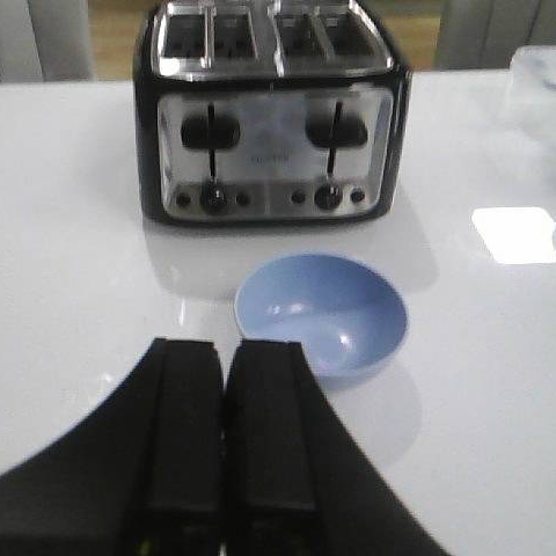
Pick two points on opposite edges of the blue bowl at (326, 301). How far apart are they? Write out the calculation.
Real size ≈ 12.9 cm
Edge pixels: (252, 273), (395, 350)
Size in pixels = sqrt((395 - 252)^2 + (350 - 273)^2) = 162 px
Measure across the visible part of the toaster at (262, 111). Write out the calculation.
Real size ≈ 24.5 cm
Edge pixels: (136, 111), (405, 111)
Size in pixels = 405 - 136 = 269 px
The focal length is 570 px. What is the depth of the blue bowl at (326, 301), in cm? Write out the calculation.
Depth = focal length * real size / size in pixels = 570 * 12.9 / 162 = 45.4 cm
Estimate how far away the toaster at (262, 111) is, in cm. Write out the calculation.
Depth = focal length * real size / size in pixels = 570 * 24.5 / 269 = 51.9 cm
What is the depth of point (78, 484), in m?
0.070
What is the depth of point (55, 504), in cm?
6.5
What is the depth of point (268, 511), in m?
0.072
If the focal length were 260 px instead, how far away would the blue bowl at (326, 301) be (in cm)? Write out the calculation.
Depth = focal length * real size / size in pixels = 260 * 12.9 / 162 = 20.7 cm
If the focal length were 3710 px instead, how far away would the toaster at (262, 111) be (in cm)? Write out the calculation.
Depth = focal length * real size / size in pixels = 3710 * 24.5 / 269 = 337.9 cm
